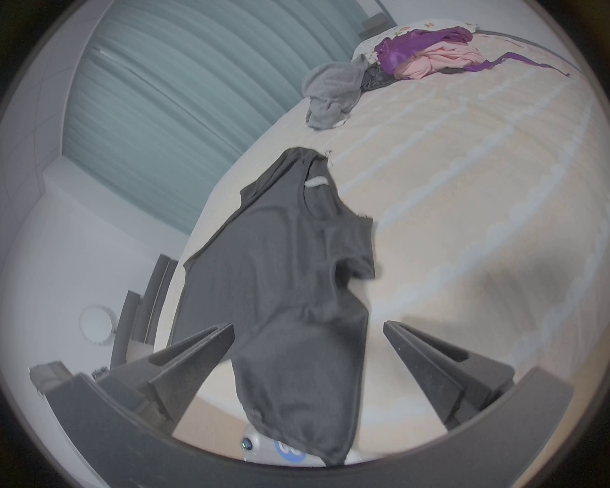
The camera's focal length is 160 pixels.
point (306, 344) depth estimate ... 5 inches
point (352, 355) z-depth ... 4 inches
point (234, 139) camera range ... 53 inches
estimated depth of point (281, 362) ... 5 inches
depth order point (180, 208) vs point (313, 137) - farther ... point (180, 208)
